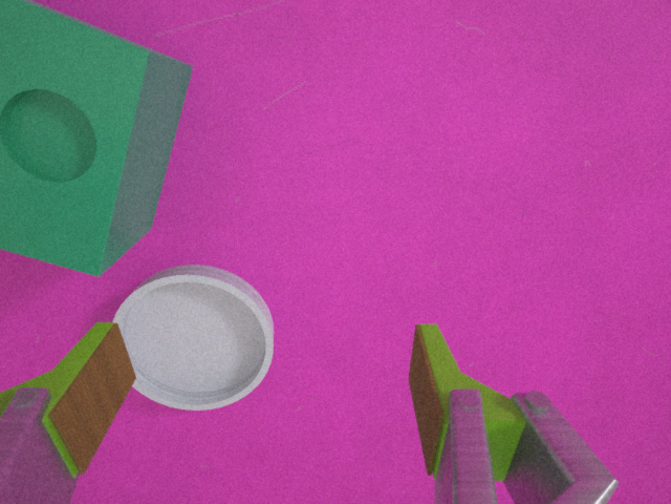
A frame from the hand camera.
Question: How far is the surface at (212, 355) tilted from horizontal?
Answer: 0°

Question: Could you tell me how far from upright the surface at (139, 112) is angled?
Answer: 1°

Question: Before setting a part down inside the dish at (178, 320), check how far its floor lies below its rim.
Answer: 1.0 cm

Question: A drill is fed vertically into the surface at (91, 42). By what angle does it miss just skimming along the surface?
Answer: 90°

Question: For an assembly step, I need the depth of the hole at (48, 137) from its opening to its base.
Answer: 0.5 cm

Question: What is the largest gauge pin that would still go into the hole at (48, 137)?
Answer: 2.9 cm

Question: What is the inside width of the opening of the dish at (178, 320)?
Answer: 7.4 cm

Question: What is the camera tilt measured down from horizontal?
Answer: 69°

